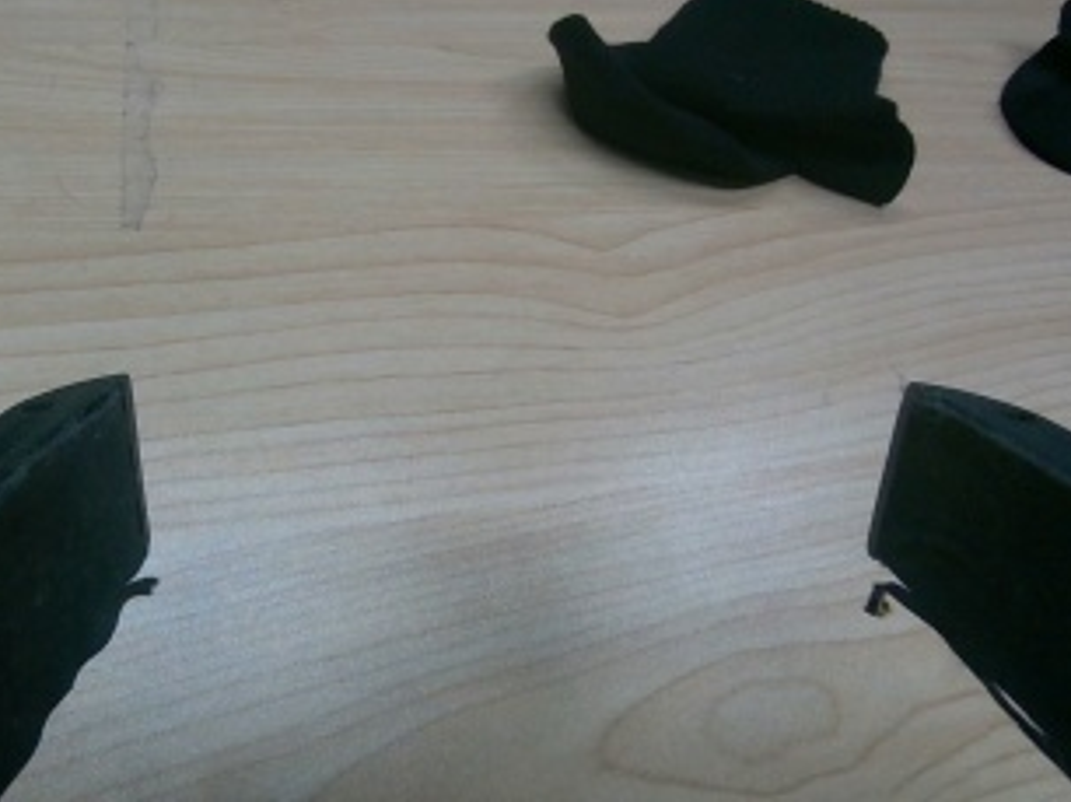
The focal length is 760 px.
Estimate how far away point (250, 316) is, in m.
0.175
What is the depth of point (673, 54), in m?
0.242
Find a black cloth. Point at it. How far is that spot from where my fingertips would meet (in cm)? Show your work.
Where the fingertips would meet: pixel (502, 432), depth ≈ 11.4 cm
Black cloth: pixel (740, 99), depth ≈ 22.6 cm
Forward = object depth - fingertip depth = 22.6 - 11.4 = 11.2 cm
Right of the fingertips ≈ 8.1 cm
Down from the fingertips ≈ -9.2 cm
Straight-line distance = √(forward² + right² + down²) = √(11.2² + 8.1² + (-9.2)²) = 16.6 cm
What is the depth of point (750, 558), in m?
0.148
